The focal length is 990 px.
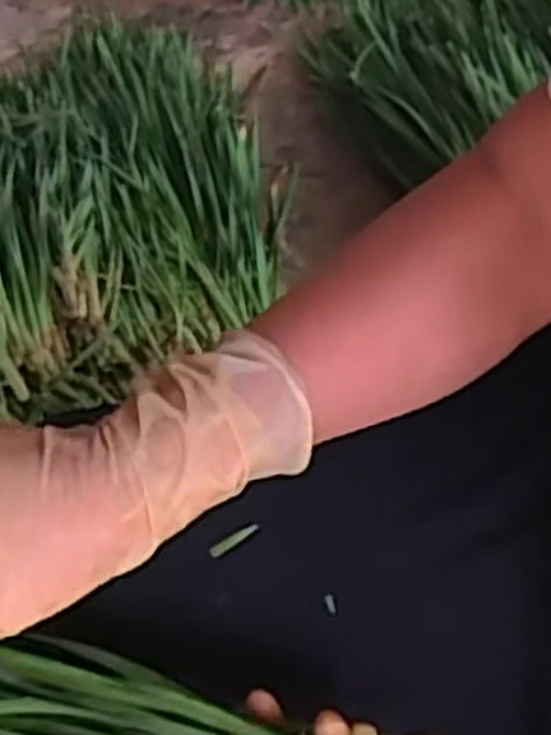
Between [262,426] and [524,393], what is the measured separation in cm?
13.9

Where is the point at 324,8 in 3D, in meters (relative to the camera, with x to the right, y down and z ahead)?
(0.053, -0.390, 1.044)

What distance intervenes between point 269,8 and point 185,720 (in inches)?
32.83

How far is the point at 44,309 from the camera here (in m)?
0.661

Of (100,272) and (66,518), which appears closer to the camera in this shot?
(66,518)

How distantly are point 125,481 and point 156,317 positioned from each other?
1.368 feet

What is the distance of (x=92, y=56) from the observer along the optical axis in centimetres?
102.8

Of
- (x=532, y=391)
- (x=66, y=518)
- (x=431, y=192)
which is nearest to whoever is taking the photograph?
(x=66, y=518)

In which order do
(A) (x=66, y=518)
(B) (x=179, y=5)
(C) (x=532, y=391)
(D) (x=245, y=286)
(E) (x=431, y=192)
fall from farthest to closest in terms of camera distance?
(B) (x=179, y=5), (D) (x=245, y=286), (C) (x=532, y=391), (E) (x=431, y=192), (A) (x=66, y=518)

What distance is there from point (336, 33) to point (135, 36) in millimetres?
215

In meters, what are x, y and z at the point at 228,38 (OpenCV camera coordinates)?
(-0.050, -0.351, 1.037)

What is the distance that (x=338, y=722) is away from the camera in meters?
0.400

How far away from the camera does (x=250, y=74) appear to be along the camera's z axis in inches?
39.95

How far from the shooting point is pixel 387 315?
1.203 ft

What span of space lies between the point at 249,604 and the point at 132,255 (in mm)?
387

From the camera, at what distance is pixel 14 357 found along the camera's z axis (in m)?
0.608

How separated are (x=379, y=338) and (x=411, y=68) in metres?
0.637

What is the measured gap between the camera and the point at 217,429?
1.122ft

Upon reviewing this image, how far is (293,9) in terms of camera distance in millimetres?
1047

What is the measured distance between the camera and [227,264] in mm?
848

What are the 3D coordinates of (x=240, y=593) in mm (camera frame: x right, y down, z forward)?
(-15, 99, 461)

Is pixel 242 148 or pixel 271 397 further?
pixel 242 148

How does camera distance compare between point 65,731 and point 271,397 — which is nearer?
point 271,397
